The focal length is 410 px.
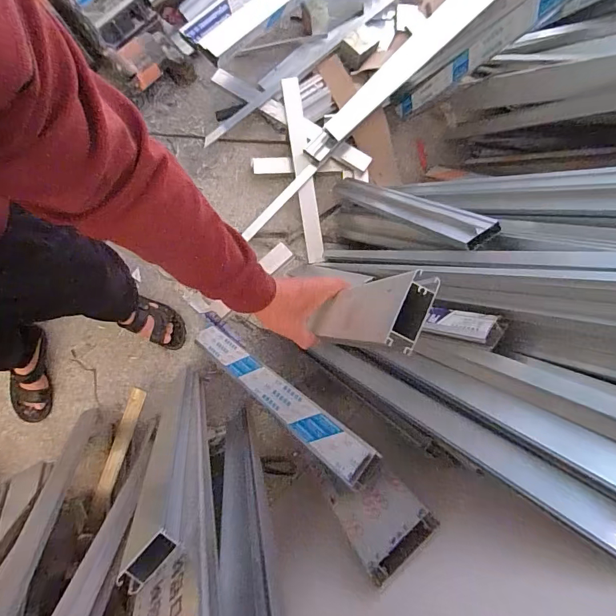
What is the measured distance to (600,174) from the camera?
23.57 inches

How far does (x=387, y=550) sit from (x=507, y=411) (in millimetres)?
264

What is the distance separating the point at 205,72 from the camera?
1.225 meters

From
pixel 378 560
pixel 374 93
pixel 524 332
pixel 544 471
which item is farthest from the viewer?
pixel 374 93

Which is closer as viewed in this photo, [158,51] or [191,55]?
[158,51]

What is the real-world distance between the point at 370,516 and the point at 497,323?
0.355m

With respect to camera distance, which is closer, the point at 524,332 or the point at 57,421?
the point at 524,332

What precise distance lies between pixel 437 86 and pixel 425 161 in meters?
0.236

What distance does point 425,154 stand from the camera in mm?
1323

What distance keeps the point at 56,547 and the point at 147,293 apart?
0.687m

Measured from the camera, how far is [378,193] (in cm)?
99.0

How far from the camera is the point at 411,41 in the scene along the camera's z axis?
1.298m

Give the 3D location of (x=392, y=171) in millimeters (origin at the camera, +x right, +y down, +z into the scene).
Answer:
(254, -419, 1231)

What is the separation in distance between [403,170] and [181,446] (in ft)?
3.518

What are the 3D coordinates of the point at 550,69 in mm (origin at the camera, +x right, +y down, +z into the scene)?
(599, -597, 1016)

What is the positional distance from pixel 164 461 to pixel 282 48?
131.0 centimetres

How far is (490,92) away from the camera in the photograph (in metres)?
1.153

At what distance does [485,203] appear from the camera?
29.97 inches

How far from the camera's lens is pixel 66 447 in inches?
43.29

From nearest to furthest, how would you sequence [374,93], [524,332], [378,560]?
[524,332] < [378,560] < [374,93]

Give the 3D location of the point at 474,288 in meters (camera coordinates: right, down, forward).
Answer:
(0.231, -0.030, 0.588)

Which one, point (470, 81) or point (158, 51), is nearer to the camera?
point (158, 51)

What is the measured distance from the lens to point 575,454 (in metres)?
0.437
